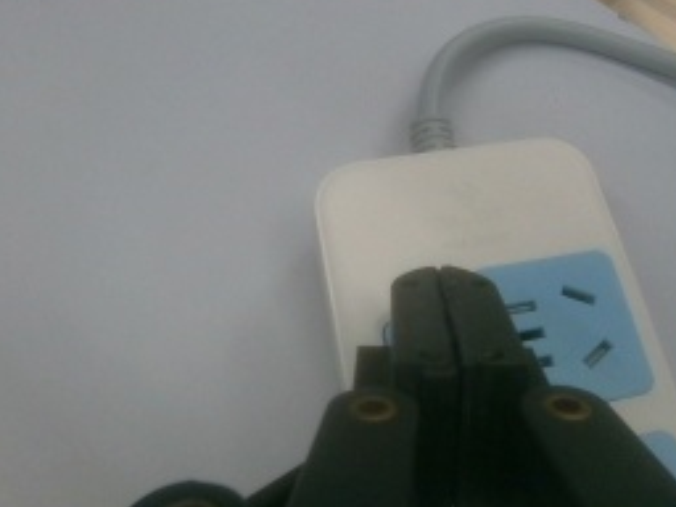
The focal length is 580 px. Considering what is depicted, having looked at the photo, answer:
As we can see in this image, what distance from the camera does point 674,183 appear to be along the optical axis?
173mm

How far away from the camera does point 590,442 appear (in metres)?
0.061

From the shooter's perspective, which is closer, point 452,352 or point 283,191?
point 452,352

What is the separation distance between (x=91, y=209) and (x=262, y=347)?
0.064 m

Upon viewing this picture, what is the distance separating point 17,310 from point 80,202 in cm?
3.4

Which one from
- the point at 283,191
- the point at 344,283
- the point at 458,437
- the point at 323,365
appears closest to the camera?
the point at 458,437

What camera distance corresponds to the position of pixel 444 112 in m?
0.184

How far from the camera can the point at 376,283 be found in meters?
0.129

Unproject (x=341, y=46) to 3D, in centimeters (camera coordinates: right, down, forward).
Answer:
(0.2, -6.9, 19.5)

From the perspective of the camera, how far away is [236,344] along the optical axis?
153 mm

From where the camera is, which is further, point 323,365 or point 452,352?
point 323,365

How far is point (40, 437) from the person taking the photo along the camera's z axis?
0.144 metres

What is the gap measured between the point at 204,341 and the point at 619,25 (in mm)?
178

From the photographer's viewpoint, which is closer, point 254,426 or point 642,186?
point 254,426

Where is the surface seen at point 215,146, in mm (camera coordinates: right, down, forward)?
(-36, -32, 178)

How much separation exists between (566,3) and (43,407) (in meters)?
0.210

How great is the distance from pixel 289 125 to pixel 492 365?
4.96 inches

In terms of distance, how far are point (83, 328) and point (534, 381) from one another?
123 millimetres

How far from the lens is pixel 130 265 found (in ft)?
0.533

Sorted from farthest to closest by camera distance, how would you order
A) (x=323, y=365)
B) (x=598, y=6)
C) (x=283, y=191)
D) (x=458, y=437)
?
(x=598, y=6) → (x=283, y=191) → (x=323, y=365) → (x=458, y=437)

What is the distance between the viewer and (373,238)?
133mm

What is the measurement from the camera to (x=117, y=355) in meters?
0.152

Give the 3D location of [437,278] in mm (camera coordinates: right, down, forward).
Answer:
(18, 5, 101)
